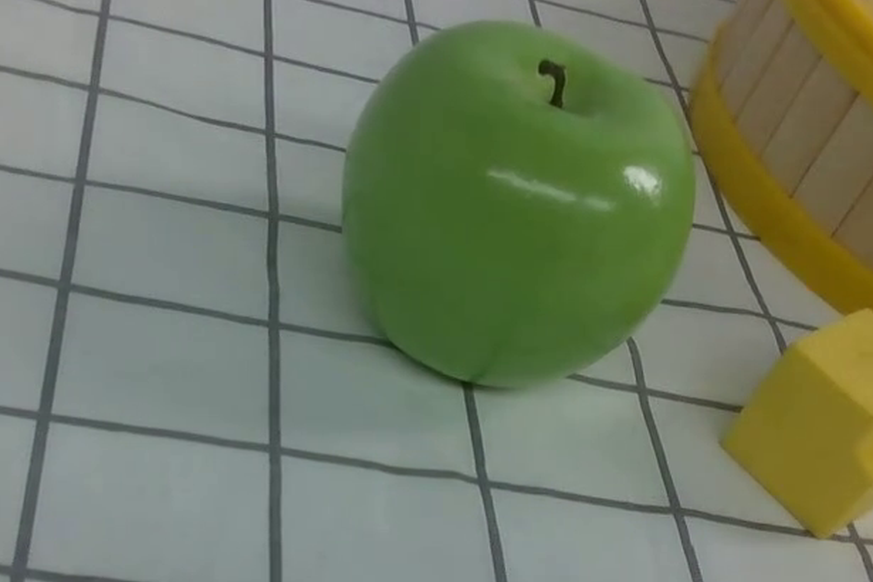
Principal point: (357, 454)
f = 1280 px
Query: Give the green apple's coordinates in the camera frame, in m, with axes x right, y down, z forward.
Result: 0.033, -0.061, 0.263
